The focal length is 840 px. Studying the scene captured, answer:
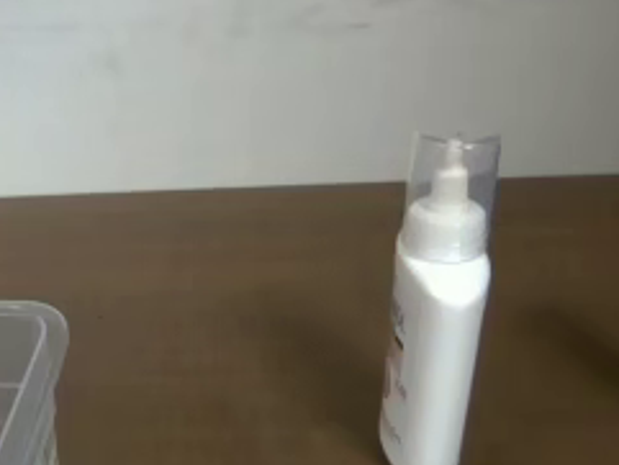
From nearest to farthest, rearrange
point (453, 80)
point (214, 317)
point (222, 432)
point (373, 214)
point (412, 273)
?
point (412, 273) → point (222, 432) → point (214, 317) → point (373, 214) → point (453, 80)

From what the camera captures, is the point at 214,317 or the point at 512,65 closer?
the point at 214,317

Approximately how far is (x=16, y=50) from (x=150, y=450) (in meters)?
0.357

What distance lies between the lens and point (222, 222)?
0.588 m

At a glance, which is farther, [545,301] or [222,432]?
[545,301]

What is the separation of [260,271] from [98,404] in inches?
6.52

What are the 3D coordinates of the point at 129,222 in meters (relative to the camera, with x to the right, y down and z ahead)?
(-0.128, -0.008, 0.586)

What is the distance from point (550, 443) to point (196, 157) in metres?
0.354

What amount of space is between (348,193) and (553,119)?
0.520ft

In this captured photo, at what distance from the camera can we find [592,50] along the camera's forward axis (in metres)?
0.647

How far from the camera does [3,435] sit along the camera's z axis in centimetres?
22.1

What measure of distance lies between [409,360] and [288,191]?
1.074ft

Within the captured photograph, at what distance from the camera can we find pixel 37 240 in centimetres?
55.7

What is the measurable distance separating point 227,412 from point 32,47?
341mm

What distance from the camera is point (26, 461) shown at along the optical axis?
0.220 meters

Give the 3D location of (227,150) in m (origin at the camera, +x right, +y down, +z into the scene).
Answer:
(-0.064, -0.062, 0.640)

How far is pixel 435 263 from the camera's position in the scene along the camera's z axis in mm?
311

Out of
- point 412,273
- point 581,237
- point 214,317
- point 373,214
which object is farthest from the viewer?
point 373,214

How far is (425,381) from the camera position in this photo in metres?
0.326

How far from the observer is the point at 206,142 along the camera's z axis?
0.636m

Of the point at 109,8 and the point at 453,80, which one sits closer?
the point at 109,8

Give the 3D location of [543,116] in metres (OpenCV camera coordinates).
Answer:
(0.164, -0.083, 0.662)

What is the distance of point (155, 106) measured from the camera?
2.033 feet
